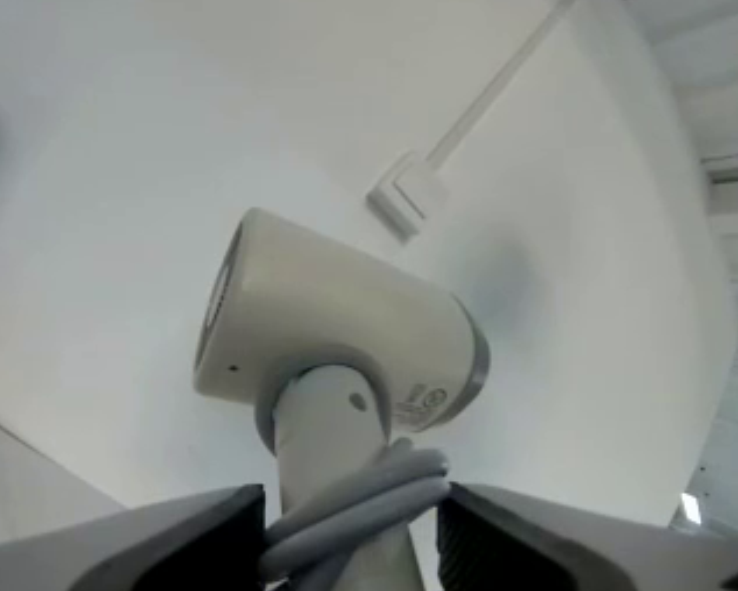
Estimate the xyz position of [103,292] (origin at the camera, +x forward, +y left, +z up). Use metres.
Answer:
(0.352, 0.311, 0.008)

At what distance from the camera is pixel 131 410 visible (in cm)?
36.5

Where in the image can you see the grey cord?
(350, 524)

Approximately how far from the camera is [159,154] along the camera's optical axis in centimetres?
37.6

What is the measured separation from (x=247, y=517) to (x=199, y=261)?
374mm

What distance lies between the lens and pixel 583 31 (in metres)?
0.731

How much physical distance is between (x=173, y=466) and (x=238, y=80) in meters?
0.514

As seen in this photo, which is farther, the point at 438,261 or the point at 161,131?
the point at 438,261

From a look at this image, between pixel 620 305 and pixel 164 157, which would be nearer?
pixel 164 157

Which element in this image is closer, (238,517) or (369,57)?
(238,517)

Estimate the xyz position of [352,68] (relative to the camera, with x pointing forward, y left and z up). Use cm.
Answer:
(47.6, 2.2, 33.8)

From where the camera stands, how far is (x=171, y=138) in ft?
1.249

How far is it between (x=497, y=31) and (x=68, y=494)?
1048mm

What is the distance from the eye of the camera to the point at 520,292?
2.014 feet

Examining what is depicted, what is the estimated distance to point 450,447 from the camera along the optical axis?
560 millimetres

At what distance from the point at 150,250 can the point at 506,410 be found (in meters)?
0.626

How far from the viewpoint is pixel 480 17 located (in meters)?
0.580

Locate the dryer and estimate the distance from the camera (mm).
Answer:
[336,336], 120 mm

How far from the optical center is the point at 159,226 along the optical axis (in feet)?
1.244
